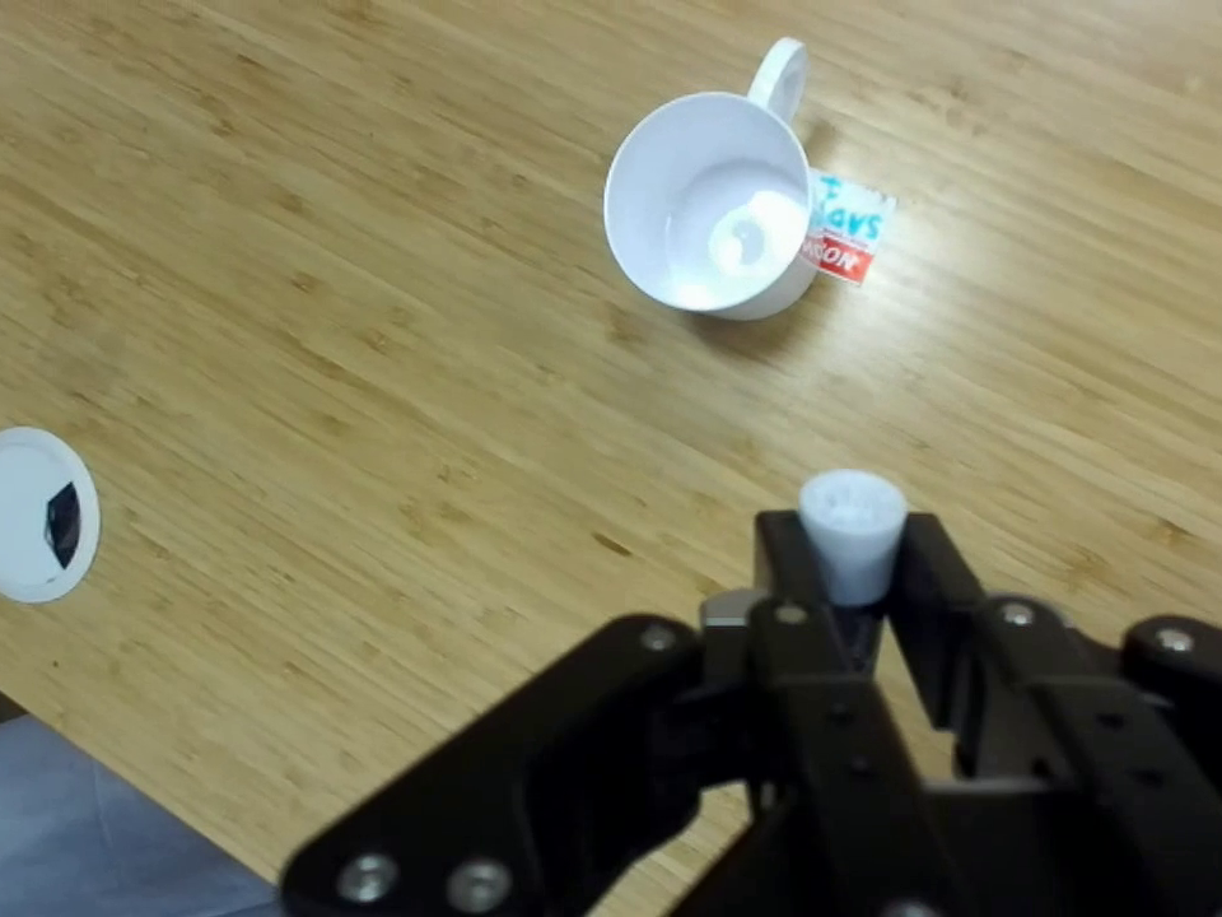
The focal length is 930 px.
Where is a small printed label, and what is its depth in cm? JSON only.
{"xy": [848, 228], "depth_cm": 38.4}
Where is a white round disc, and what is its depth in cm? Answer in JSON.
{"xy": [26, 516], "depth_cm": 49.3}
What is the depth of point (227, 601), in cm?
47.0
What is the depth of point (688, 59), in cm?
39.6
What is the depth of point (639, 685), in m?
0.110
